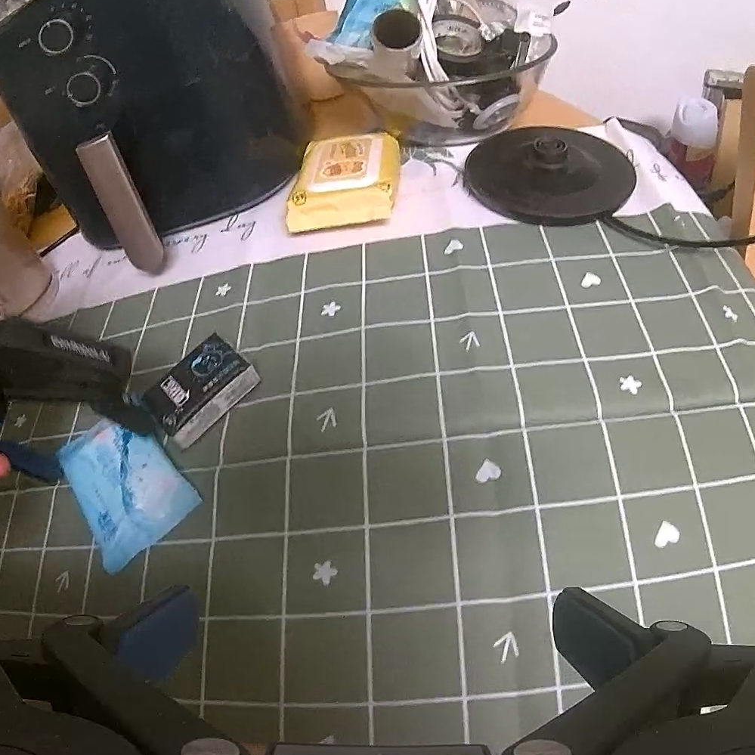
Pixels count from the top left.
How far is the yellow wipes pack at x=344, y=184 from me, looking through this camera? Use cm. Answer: 43.2
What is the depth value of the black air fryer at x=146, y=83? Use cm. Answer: 35.6
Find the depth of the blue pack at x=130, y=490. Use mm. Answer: 346
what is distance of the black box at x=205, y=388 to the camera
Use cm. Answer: 36.3
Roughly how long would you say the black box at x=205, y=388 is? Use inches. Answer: 3.0
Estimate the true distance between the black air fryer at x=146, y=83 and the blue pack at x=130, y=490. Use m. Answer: 0.324
